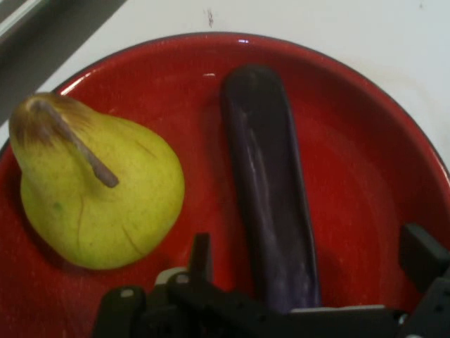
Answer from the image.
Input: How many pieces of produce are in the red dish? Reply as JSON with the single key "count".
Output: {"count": 2}
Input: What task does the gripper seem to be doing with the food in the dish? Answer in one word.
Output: Picking
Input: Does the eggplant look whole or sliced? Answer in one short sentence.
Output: The eggplant looks whole.
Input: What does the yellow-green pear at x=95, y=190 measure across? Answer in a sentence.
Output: The yellow-green pear at x=95, y=190 has a width of 7.4 centimetres.
